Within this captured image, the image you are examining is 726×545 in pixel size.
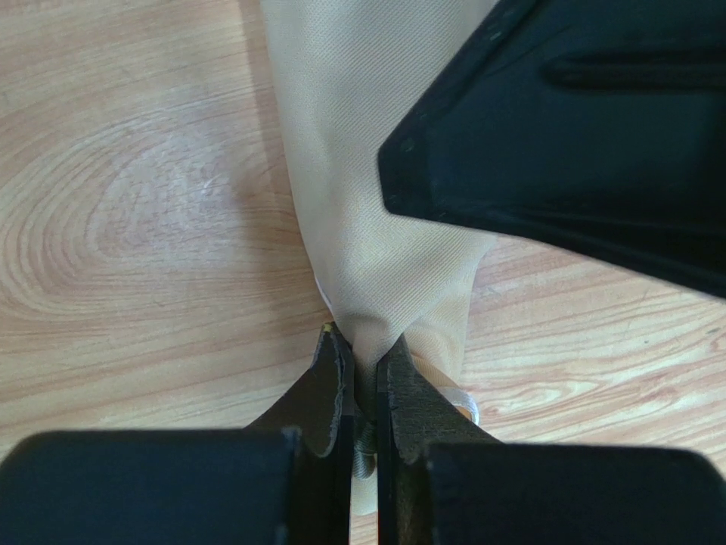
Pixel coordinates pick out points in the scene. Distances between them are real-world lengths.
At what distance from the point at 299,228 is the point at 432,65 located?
59mm

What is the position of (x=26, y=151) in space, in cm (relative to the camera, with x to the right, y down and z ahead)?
(-8.9, -3.2, 13.0)

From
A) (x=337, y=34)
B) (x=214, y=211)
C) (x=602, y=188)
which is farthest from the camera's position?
(x=214, y=211)

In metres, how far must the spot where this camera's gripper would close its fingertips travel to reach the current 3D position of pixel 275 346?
0.032

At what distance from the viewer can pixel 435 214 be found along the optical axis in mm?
84

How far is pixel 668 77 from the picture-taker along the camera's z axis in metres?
0.057

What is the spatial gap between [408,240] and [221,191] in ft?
0.183

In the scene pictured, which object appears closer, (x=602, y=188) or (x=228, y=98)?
(x=602, y=188)

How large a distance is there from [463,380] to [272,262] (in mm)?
80

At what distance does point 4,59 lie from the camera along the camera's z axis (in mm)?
123

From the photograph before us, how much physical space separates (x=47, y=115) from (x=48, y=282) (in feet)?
0.153

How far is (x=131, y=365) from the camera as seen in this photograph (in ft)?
0.504

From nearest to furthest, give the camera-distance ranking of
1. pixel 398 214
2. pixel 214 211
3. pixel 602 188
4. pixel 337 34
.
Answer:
pixel 602 188
pixel 398 214
pixel 337 34
pixel 214 211

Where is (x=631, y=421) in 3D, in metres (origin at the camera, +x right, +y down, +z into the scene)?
(0.107, 0.060, 0.193)

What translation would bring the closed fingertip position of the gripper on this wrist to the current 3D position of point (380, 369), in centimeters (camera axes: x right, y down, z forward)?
(0.2, 0.0, -4.4)

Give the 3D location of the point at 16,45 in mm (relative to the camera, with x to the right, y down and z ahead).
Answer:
(-86, -56, 122)

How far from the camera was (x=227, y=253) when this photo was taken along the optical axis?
0.147 m

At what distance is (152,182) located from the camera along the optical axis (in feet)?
0.450

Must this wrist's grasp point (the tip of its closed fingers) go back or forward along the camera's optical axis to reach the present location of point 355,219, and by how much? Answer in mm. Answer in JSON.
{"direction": "back", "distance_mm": 25}

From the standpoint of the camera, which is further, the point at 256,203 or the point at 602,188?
the point at 256,203

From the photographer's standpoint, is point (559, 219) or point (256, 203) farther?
point (256, 203)

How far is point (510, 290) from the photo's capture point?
0.165 metres

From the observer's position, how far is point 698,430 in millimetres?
200

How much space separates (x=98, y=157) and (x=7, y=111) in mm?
23

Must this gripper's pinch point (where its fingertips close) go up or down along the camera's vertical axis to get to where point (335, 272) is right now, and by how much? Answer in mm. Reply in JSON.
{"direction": "up", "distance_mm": 21}

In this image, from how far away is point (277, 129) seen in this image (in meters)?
0.138

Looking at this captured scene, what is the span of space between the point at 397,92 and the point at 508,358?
0.333 ft
